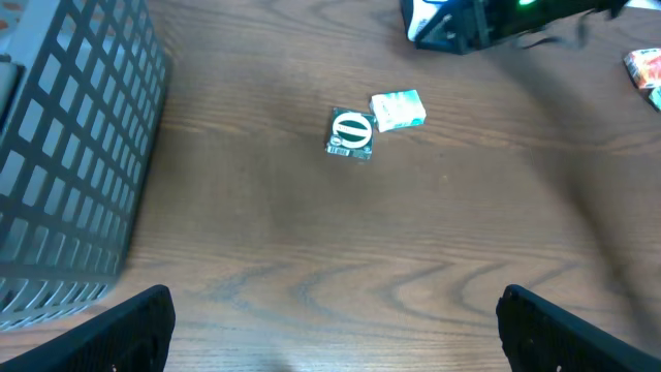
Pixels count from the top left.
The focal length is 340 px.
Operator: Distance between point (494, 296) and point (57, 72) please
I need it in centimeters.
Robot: 52 cm
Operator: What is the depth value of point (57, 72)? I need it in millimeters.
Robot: 229 mm
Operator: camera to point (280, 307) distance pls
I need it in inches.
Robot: 16 in
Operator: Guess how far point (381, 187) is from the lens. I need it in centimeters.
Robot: 48 cm
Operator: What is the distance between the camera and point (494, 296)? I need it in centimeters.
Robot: 45 cm
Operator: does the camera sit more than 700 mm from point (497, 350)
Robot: No
